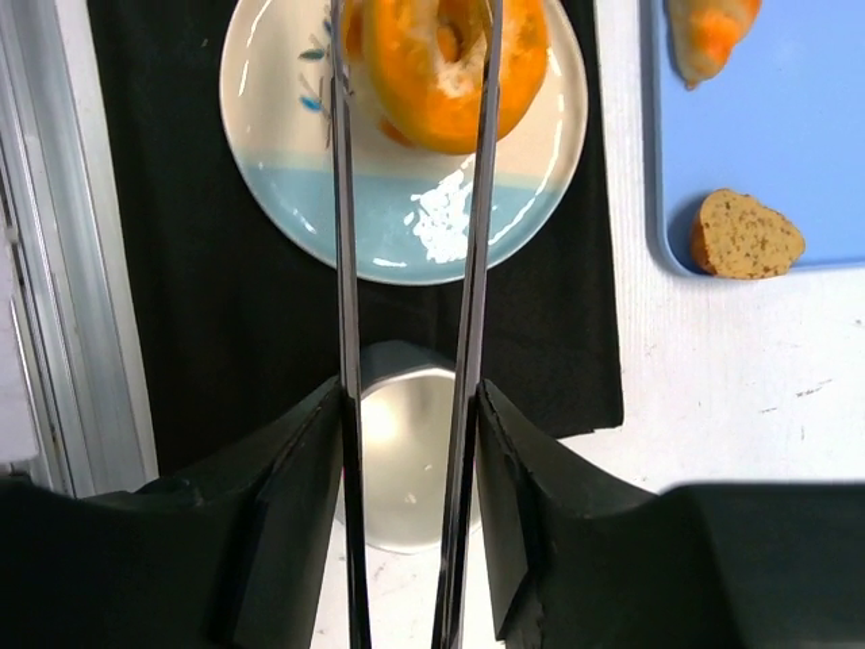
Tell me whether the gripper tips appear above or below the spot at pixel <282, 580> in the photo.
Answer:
above
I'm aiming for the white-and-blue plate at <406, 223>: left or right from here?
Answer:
left
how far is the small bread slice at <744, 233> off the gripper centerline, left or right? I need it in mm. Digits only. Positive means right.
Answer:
211
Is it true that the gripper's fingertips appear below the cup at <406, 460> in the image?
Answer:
no
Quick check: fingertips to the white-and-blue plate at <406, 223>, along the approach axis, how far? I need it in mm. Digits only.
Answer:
163
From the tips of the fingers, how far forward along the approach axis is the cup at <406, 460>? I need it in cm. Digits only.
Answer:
1.8
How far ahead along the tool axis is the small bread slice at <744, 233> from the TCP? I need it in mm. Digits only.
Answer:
190
